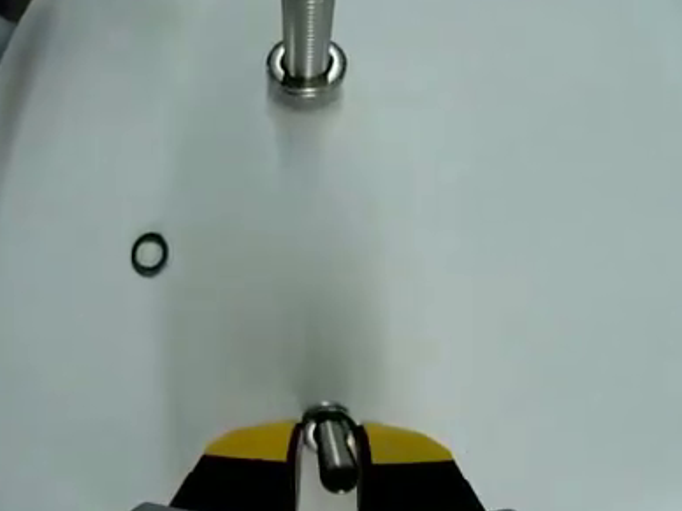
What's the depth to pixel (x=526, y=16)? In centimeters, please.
20.1 cm
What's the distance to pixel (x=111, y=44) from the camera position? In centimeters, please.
16.5 cm
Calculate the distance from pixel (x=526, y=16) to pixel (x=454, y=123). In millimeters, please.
134 mm
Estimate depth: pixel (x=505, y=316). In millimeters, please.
152 mm
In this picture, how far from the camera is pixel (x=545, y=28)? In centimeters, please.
20.1 cm
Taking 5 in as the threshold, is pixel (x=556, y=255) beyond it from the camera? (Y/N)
Y
